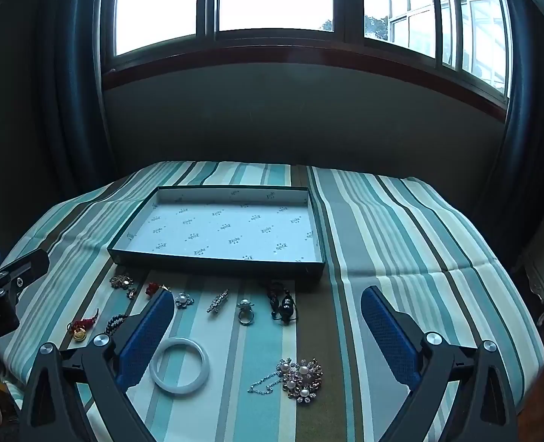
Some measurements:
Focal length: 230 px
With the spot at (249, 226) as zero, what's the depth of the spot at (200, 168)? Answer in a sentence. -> The gap is 26.0 centimetres.
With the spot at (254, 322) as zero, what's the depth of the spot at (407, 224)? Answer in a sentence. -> The gap is 16.8 centimetres.
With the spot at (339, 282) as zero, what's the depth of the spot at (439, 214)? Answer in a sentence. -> The gap is 16.0 centimetres.
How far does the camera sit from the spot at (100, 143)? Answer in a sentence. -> I'd say 77.7 centimetres.
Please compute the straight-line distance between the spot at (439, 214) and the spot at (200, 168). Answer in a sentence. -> My estimate is 68.3 centimetres.
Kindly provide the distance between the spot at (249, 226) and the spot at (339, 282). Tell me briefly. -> 18.9 centimetres or so.
